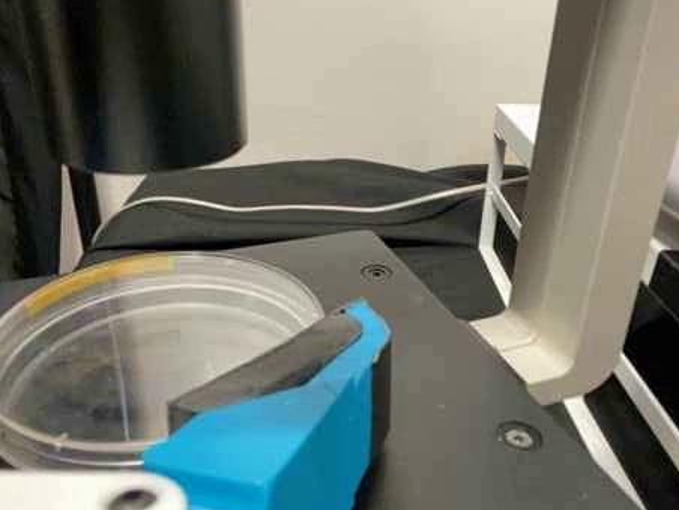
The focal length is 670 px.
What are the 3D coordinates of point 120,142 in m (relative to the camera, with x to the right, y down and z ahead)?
(-0.043, -0.022, 0.136)

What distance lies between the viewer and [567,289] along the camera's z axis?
0.223 metres

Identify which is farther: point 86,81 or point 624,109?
point 624,109

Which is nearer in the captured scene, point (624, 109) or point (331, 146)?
point (624, 109)

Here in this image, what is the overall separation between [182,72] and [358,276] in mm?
127

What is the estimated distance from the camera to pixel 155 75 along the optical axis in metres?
0.132

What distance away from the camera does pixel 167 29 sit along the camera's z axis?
13.0 cm

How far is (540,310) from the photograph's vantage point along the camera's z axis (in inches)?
9.32

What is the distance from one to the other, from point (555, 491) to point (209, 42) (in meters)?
0.129

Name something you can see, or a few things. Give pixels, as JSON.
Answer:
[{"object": "petri dish", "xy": [105, 364]}]

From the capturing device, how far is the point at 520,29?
83.1 cm

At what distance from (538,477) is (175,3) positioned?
5.35 inches

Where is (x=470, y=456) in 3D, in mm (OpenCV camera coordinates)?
(34, 52, 173)

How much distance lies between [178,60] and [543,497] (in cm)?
12.8

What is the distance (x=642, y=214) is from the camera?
20.3 centimetres

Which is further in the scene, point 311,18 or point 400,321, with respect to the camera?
point 311,18

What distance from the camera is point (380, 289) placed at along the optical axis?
0.239m

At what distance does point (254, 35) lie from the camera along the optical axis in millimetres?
811
